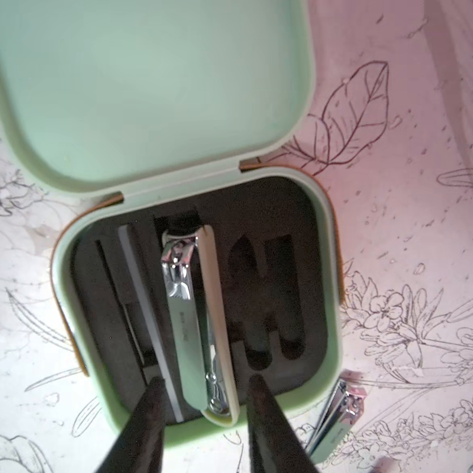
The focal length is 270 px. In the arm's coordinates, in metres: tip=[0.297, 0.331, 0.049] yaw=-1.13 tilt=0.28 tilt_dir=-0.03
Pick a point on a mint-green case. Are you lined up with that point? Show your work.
Mint-green case: pixel (138, 95)
Where the gripper would land: (203, 360)
Error right in the image ≈ -0.022 m
Error up in the image ≈ 0.096 m
Image right, in the arm's axes = (cos(yaw), sin(yaw)) = (cos(-1.13), sin(-1.13)) = (0.427, -0.904)
Image up, in the arm's axes = (-sin(yaw), cos(yaw)) = (0.904, 0.427)
Move = error right × image right + error up × image up = -0.022 × (0.427, -0.904) + 0.096 × (0.904, 0.427) = (0.077, 0.061) m
Target = tip + move = (0.297, 0.331) + (0.077, 0.061) = (0.374, 0.392) m
Length of the move = √(0.077² + 0.061²) = 0.098 m
Lined up (within 0.02 m)? 0.098 ≥ 0.02, so no
